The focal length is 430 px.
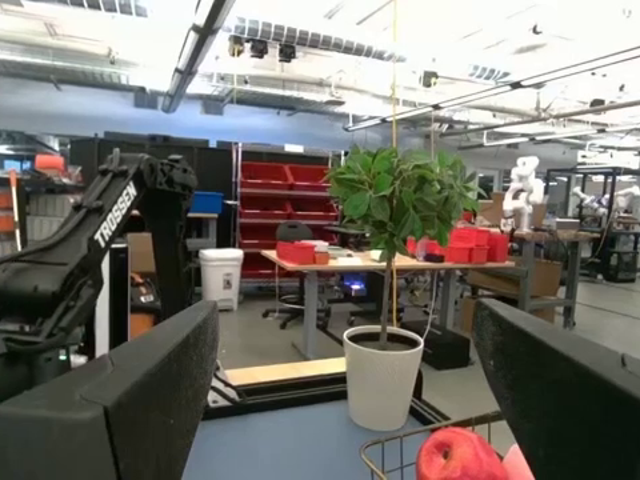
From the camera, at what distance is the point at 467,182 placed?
26.33 inches

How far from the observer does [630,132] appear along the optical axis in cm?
543.0

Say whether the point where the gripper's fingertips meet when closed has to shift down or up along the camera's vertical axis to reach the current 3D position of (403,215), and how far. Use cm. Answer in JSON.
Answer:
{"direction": "up", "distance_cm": 5.5}

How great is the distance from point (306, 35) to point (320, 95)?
108.7 centimetres

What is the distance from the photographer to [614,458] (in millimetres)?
65

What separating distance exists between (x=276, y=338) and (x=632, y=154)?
516.6 cm

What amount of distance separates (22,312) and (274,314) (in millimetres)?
3652

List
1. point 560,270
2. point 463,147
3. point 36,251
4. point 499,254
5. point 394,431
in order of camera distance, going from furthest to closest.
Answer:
point 463,147
point 560,270
point 499,254
point 394,431
point 36,251

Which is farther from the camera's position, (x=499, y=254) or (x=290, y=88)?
(x=290, y=88)

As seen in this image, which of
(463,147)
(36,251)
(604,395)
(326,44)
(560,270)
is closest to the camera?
(604,395)

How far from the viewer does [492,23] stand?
4.033m

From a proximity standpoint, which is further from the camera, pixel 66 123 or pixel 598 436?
pixel 66 123

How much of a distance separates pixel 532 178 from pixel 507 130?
2576 mm

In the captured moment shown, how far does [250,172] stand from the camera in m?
4.432

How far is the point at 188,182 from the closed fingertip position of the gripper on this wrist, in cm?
50.9

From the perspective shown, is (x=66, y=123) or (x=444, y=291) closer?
(x=444, y=291)

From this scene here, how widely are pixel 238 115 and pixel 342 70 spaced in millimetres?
1329

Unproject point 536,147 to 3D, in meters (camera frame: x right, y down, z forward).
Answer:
(2.774, -1.189, 5.625)

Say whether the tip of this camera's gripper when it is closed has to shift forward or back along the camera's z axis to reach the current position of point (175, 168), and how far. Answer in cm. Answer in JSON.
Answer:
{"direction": "forward", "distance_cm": 43.7}

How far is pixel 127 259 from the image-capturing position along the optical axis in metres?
2.250

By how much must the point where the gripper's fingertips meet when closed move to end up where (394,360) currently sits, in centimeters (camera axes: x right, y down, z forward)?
(10.2, 15.9, 52.9)

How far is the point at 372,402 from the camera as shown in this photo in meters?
0.664

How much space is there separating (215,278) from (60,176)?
159.7cm

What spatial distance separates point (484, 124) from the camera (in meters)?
5.343

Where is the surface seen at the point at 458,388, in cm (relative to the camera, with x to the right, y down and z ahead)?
(84.6, 91.5, 267.3)

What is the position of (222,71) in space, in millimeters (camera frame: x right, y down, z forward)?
(-1084, -1857, 4703)

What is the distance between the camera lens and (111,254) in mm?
2170
